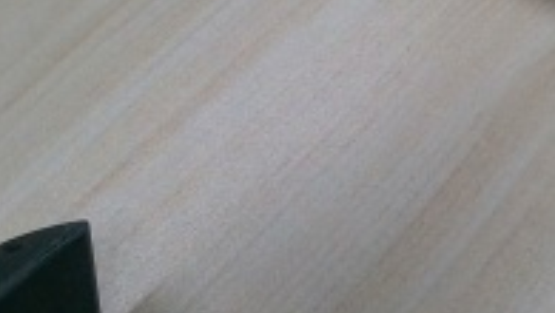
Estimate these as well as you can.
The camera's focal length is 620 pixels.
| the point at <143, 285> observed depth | 10.5 centimetres |
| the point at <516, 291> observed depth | 9.7 centimetres |
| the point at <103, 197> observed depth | 11.4 centimetres |
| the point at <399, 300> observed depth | 9.9 centimetres |
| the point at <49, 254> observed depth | 7.4 centimetres |
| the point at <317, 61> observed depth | 12.5 centimetres |
